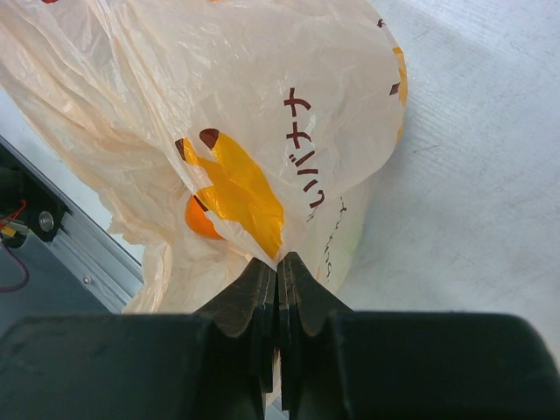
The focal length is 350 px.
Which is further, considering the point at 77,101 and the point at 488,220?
the point at 488,220

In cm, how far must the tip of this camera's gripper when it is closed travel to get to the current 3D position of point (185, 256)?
13.9

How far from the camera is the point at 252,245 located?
0.392 ft

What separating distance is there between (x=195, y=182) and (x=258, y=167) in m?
0.022

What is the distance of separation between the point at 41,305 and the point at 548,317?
0.626 m

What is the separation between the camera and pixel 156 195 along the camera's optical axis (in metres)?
0.250

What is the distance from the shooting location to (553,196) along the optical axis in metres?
0.267

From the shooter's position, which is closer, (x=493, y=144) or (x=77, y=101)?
(x=77, y=101)

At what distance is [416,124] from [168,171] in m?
0.212

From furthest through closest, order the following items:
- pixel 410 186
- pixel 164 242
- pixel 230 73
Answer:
1. pixel 410 186
2. pixel 164 242
3. pixel 230 73

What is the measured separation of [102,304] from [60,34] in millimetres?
378

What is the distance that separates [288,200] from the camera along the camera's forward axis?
0.405ft

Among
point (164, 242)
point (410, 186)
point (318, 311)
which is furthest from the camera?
point (410, 186)

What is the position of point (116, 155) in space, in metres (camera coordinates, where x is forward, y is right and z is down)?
(0.224, -0.105, -0.035)

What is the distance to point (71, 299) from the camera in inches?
19.21

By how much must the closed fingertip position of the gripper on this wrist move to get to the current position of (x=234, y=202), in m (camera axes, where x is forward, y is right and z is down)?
(-0.032, -0.012, -0.021)

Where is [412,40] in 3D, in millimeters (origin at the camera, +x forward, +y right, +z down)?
(295, 116, -145)

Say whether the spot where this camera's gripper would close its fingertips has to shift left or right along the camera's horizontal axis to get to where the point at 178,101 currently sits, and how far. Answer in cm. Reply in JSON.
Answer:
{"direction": "left", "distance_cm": 3.1}

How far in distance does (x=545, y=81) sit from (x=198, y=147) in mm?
287

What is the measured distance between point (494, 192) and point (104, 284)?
18.28 inches

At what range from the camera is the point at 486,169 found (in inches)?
11.11

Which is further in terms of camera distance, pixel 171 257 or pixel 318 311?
pixel 171 257

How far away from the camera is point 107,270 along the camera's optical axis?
457mm

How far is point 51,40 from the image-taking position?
0.184 m

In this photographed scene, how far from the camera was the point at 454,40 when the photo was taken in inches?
11.14

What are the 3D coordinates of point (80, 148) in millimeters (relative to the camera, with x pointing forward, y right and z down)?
(211, -123, -38)

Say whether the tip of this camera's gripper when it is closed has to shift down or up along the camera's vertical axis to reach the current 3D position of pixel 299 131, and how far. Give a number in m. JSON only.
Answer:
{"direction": "up", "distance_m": 0.047}
